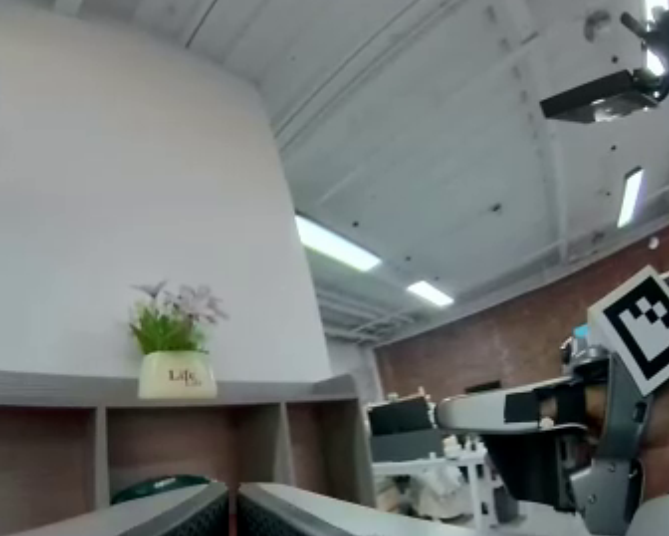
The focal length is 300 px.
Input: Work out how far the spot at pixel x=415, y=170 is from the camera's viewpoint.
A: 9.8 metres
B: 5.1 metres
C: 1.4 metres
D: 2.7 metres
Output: D
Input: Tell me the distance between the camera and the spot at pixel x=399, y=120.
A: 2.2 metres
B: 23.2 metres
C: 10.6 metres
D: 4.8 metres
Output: A
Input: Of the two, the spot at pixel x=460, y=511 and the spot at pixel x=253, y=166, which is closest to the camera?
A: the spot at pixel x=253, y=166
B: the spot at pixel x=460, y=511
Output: A
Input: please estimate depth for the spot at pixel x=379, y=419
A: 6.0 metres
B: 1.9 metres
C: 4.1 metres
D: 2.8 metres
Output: D
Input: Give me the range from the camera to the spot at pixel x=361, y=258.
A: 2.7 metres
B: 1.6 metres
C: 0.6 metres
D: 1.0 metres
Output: A
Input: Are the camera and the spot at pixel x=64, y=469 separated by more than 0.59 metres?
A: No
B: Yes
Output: A
